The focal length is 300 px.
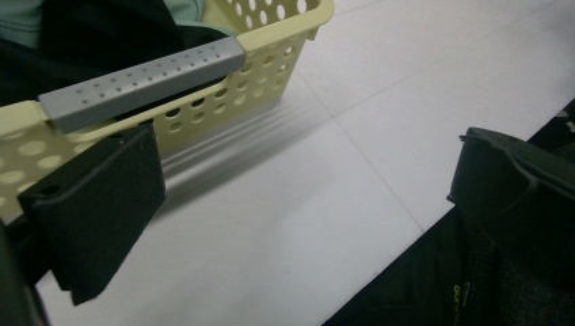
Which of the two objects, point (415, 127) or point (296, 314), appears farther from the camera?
point (415, 127)

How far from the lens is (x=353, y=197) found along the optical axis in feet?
0.668

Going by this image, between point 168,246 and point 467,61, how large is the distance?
1.061 feet

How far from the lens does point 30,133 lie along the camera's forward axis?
0.371ft

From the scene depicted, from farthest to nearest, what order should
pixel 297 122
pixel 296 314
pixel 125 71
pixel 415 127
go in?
1. pixel 415 127
2. pixel 297 122
3. pixel 296 314
4. pixel 125 71

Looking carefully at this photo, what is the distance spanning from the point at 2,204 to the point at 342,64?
0.797ft

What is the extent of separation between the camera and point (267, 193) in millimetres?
191

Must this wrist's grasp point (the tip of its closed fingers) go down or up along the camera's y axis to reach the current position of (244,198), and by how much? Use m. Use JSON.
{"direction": "down", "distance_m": 0.027}

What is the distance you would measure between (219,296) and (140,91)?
0.368 feet

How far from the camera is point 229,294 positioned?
16.1 cm

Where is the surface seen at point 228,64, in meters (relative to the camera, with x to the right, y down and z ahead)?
(-0.026, -0.044, 0.130)

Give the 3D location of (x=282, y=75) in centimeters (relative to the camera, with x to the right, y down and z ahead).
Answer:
(-0.3, -5.9, 19.7)

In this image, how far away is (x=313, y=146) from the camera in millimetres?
214

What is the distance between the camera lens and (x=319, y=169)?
0.680ft

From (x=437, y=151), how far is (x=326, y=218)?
4.57 inches

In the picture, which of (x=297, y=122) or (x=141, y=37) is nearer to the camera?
(x=141, y=37)

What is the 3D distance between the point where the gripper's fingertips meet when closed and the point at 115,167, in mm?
60

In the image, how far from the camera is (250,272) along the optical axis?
0.168 metres

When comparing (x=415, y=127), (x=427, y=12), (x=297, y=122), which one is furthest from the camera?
(x=427, y=12)

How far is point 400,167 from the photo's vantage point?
0.223 meters

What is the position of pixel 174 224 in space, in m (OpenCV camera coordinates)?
(-0.066, 0.036, 0.170)

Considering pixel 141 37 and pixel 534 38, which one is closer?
pixel 141 37

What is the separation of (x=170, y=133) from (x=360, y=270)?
14.2 cm

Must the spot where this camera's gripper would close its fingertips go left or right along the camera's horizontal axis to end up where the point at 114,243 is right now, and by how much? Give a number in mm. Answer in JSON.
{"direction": "left", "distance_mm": 45}

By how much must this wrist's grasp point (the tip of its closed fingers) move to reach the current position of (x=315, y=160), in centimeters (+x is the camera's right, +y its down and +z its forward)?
(1.5, 0.3, 10.2)

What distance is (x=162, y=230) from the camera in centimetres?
16.7
